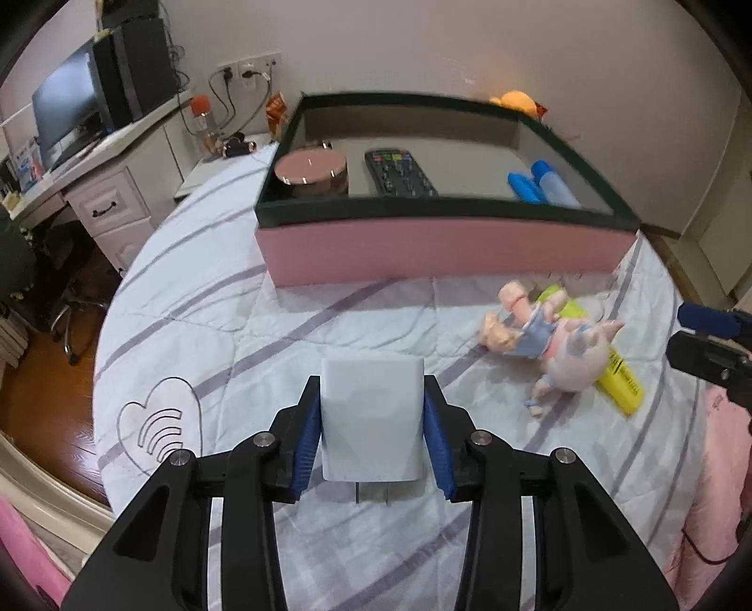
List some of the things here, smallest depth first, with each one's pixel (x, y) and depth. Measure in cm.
- pink pig toy: [573, 354]; 11.2 cm
- pink round container: [317, 171]; 15.2 cm
- black remote control: [395, 172]; 21.9 cm
- blue marker: [522, 185]; 22.5 cm
- bottle with red cap: [208, 134]; 76.8 cm
- white desk: [204, 171]; 81.0 cm

